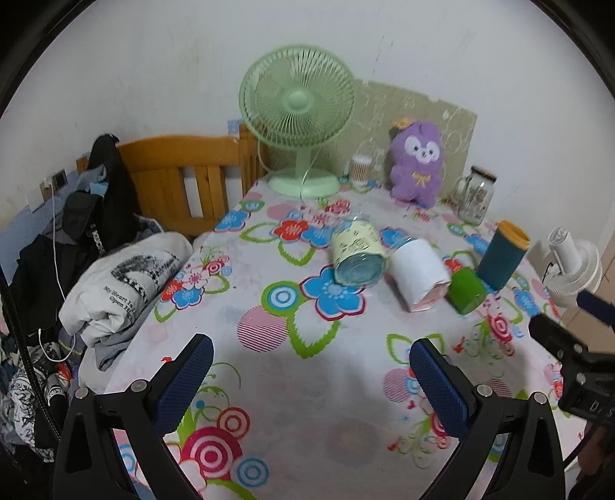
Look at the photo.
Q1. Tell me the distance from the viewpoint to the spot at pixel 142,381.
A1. Along the camera's viewing axis, the spot at pixel 142,381 is 63 millimeters out.

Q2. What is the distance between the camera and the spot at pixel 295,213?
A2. Looking through the camera, the spot at pixel 295,213 is about 441 millimeters away.

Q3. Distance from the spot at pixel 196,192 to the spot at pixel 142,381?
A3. The direct distance between the spot at pixel 142,381 and the spot at pixel 196,192 works out to 773 millimeters.

